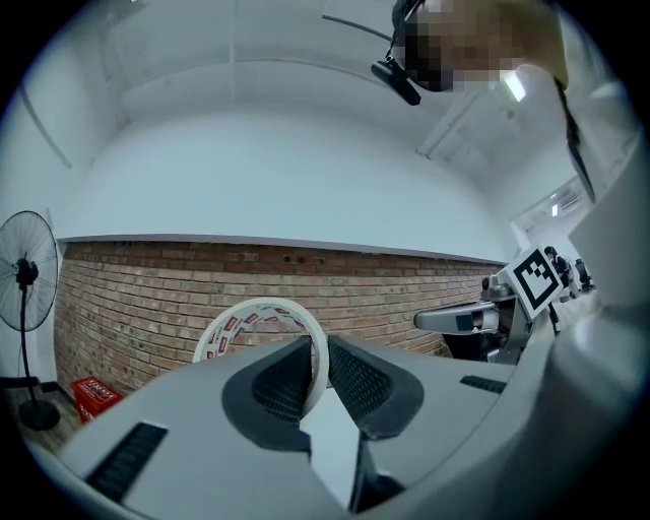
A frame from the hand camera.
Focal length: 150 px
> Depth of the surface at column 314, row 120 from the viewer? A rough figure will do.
122 cm.
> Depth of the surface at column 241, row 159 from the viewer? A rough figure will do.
84 cm.
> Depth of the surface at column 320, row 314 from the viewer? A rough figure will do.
80 cm.
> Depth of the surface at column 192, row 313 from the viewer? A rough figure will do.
62 cm.
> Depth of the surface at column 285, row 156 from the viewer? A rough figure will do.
94 cm.
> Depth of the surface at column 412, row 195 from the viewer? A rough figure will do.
119 cm.
